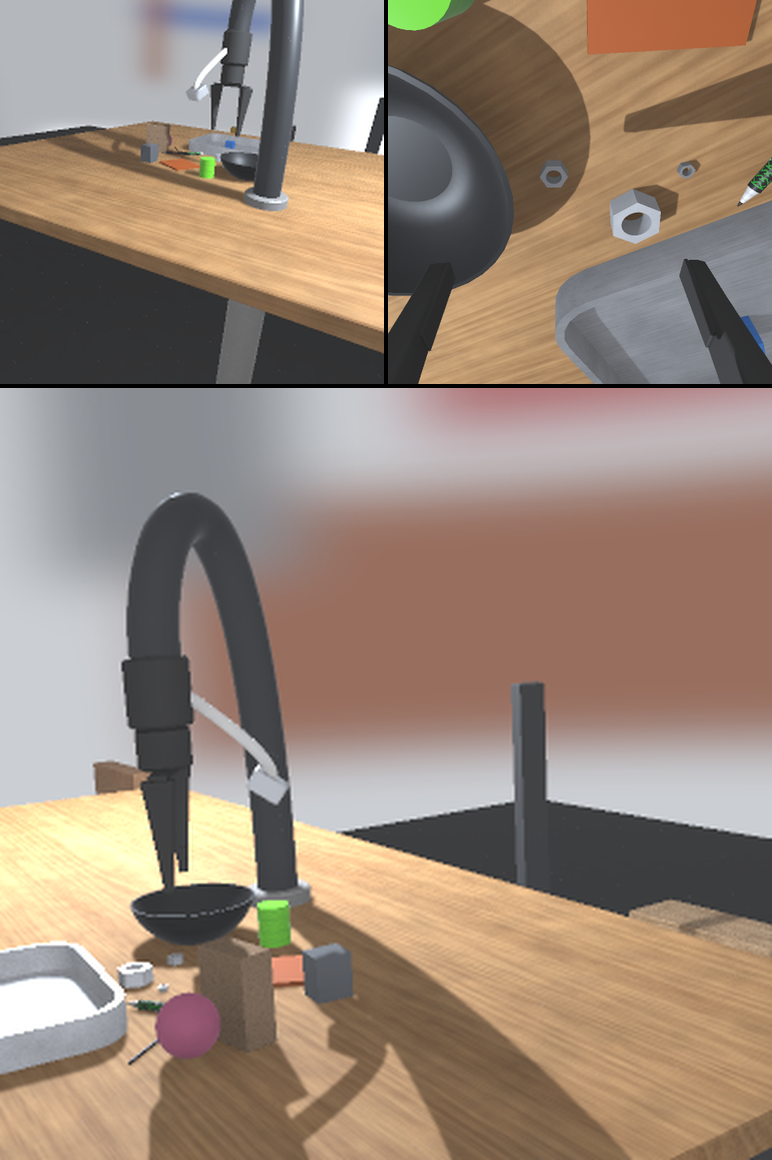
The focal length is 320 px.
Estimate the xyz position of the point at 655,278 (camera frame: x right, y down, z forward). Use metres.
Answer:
(0.054, 0.062, 0.235)

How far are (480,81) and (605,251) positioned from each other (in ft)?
0.515

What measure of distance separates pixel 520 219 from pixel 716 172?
142 mm

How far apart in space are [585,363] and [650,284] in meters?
0.118

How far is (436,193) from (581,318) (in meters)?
0.178

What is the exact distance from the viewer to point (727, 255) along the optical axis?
0.737ft

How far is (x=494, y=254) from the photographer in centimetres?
19.4

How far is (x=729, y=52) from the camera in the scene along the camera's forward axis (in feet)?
0.598

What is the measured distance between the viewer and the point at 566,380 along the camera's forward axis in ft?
1.237

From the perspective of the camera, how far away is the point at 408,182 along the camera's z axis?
0.698 feet

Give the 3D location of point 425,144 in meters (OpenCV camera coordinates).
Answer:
(-0.097, -0.029, 0.198)

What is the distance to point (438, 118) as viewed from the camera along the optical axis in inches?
7.31

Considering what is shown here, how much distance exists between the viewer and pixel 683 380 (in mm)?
382

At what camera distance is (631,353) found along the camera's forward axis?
0.345 metres

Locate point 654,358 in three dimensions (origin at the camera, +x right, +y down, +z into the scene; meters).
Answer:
(0.080, 0.180, 0.353)

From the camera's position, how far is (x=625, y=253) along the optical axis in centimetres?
26.5
